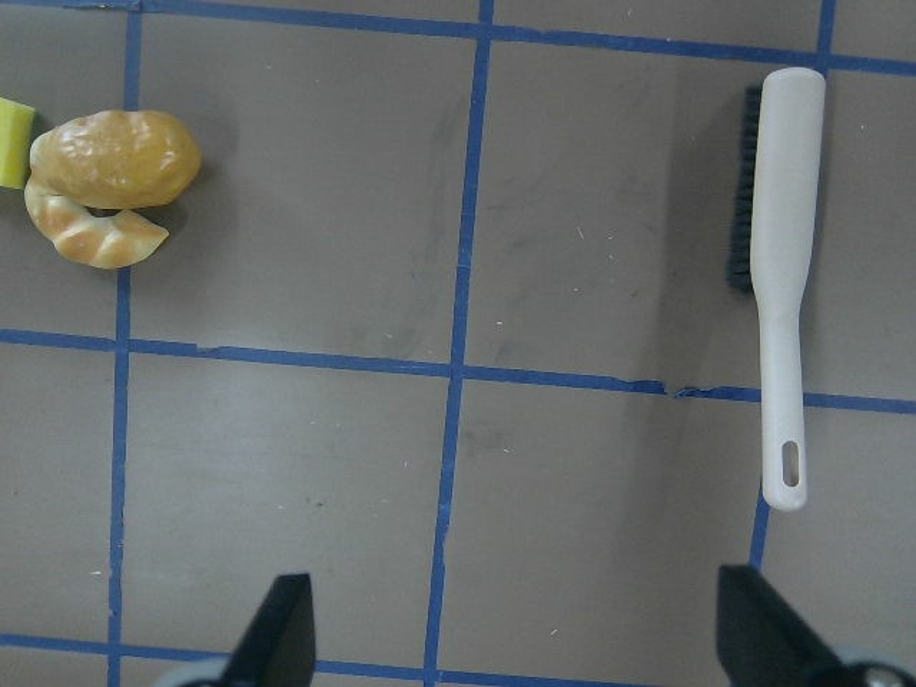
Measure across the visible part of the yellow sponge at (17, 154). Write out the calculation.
Real span ≈ 5.5 cm
Endpoints: (17, 103), (17, 188)
Span in the image = 188 - 103 = 85 px
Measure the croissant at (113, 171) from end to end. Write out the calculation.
Real span ≈ 10.3 cm
Endpoints: (113, 110), (113, 268)
Span in the image = 268 - 110 = 158 px
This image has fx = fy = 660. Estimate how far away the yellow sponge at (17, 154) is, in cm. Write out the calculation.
Depth = focal length · real span / span in the image = 660 · 5.5 / 85 = 42.7 cm
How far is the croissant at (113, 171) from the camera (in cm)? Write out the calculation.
Depth = focal length · real span / span in the image = 660 · 10.3 / 158 = 43.0 cm
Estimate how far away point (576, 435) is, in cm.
48.7
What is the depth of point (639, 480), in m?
0.491
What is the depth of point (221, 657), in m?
0.510
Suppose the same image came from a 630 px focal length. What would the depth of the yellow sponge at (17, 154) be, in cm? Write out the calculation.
Depth = focal length · real span / span in the image = 630 · 5.5 / 85 = 40.8 cm
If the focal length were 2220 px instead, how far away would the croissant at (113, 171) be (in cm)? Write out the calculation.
Depth = focal length · real span / span in the image = 2220 · 10.3 / 158 = 144.7 cm
